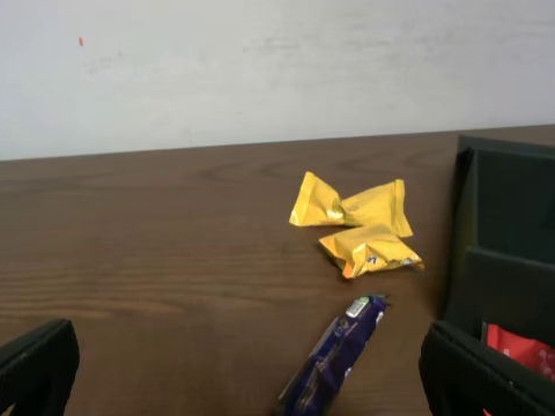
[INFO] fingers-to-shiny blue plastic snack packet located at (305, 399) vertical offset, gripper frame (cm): down 12
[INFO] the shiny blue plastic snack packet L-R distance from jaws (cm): right 4
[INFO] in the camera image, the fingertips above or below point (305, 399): above
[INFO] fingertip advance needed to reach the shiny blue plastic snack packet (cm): 7
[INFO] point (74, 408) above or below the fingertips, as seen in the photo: below
